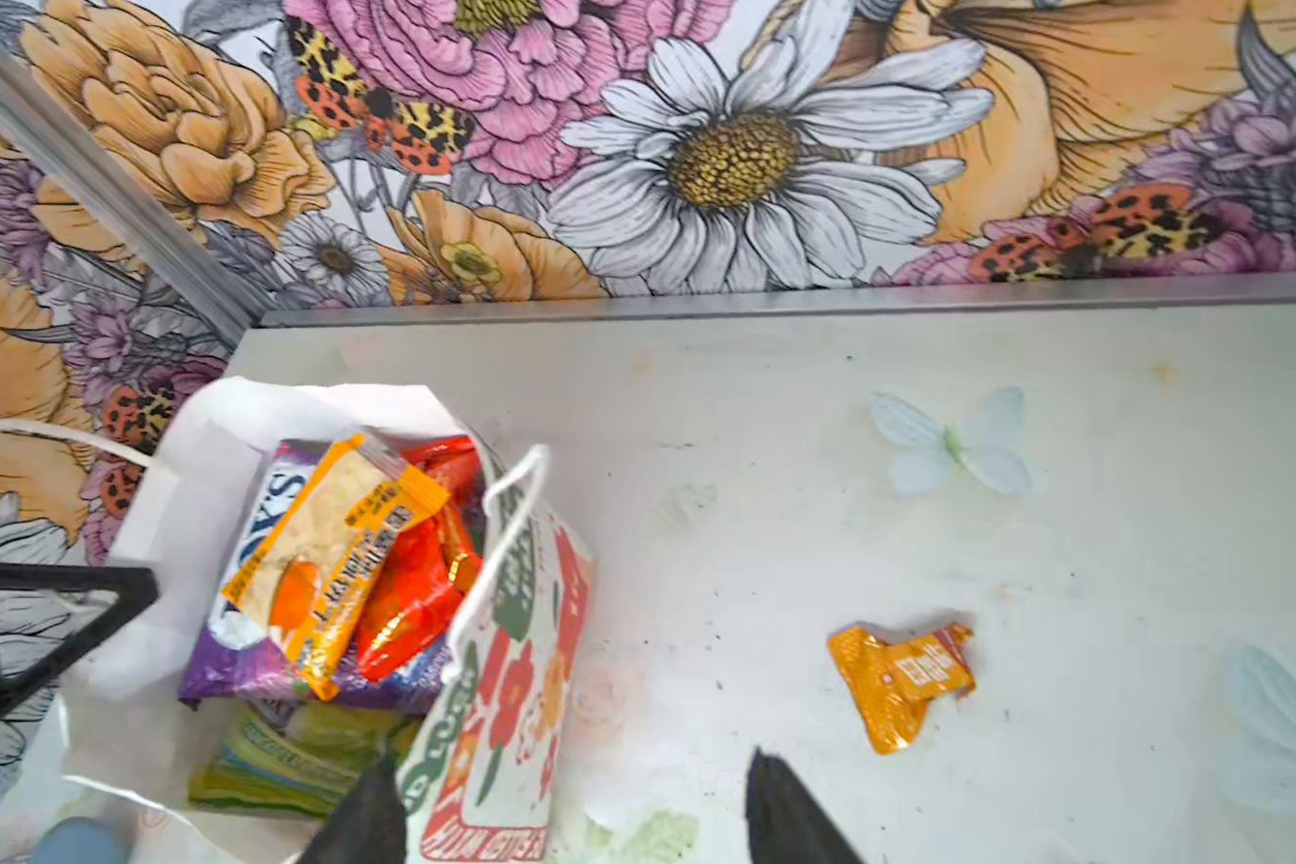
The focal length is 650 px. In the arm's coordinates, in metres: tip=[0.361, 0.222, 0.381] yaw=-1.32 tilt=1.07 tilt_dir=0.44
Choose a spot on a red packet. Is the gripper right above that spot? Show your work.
Red packet: pixel (410, 603)
Going straight down, the gripper lands at: (758, 853)
Offset right in the picture ≈ -0.120 m
Offset up in the picture ≈ 0.084 m
Picture right, in the arm's axes = (cos(yaw), sin(yaw)) = (cos(-1.32), sin(-1.32)) = (0.248, -0.969)
Picture up, in the arm's axes = (-sin(yaw), cos(yaw)) = (0.969, 0.248)
Move = offset right × picture right + offset up × picture up = -0.120 × (0.248, -0.969) + 0.084 × (0.969, 0.248) = (0.052, 0.137) m
Goal = tip + move = (0.361, 0.222) + (0.052, 0.137) = (0.413, 0.359) m
Distance to move = √(0.052² + 0.137²) = 0.147 m
Lined up (within 0.02 m)? 0.147 ≥ 0.02, so no
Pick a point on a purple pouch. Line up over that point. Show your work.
Purple pouch: pixel (265, 672)
Going straight down, the gripper lands at: (758, 853)
Offset right in the picture ≈ -0.193 m
Offset up in the picture ≈ 0.063 m
Picture right, in the arm's axes = (cos(yaw), sin(yaw)) = (cos(-1.32), sin(-1.32)) = (0.248, -0.969)
Picture up, in the arm's axes = (-sin(yaw), cos(yaw)) = (0.969, 0.248)
Move = offset right × picture right + offset up × picture up = -0.193 × (0.248, -0.969) + 0.063 × (0.969, 0.248) = (0.013, 0.203) m
Goal = tip + move = (0.361, 0.222) + (0.013, 0.203) = (0.374, 0.425) m
Distance to move = √(0.013² + 0.203²) = 0.203 m
Lined up to begin with (within 0.02 m)? 0.203 ≥ 0.02, so no
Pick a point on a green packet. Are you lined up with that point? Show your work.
Green packet: pixel (297, 758)
Going straight down, the gripper lands at: (758, 853)
Offset right in the picture ≈ -0.196 m
Offset up in the picture ≈ 0.035 m
Picture right, in the arm's axes = (cos(yaw), sin(yaw)) = (cos(-1.32), sin(-1.32)) = (0.248, -0.969)
Picture up, in the arm's axes = (-sin(yaw), cos(yaw)) = (0.969, 0.248)
Move = offset right × picture right + offset up × picture up = -0.196 × (0.248, -0.969) + 0.035 × (0.969, 0.248) = (-0.015, 0.199) m
Goal = tip + move = (0.361, 0.222) + (-0.015, 0.199) = (0.346, 0.421) m
Distance to move = √((-0.015)² + 0.199²) = 0.200 m
Lined up (within 0.02 m)? 0.200 ≥ 0.02, so no
